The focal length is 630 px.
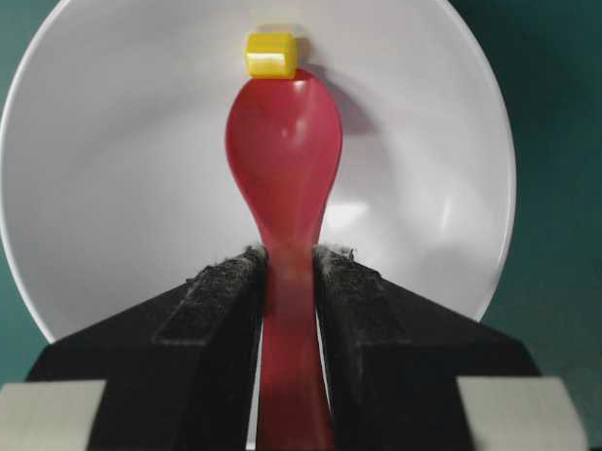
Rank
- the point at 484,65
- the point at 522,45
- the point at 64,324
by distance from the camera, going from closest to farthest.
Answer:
the point at 484,65 → the point at 64,324 → the point at 522,45

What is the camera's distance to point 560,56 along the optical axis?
0.226 meters

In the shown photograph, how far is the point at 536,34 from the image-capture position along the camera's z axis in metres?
0.227

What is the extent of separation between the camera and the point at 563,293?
235 millimetres

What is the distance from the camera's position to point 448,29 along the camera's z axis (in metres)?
0.176

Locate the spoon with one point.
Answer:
(285,150)

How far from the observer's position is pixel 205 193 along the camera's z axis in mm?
239

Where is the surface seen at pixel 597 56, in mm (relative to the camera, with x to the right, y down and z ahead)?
(105, -60, 225)

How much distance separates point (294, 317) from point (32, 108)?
11.0 centimetres

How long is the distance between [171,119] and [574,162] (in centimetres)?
14.7

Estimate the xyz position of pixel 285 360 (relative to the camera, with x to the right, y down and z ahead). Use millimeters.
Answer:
(-4, 32, 151)

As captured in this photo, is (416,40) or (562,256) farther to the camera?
(562,256)

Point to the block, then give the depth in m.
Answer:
(271, 54), 0.199 m

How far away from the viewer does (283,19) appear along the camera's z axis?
21.4cm

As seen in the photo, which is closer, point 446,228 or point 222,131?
point 446,228

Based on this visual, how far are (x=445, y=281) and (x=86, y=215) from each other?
121 millimetres

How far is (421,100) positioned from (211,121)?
0.077 m

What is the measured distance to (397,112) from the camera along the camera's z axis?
0.220 m

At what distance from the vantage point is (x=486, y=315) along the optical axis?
240 millimetres
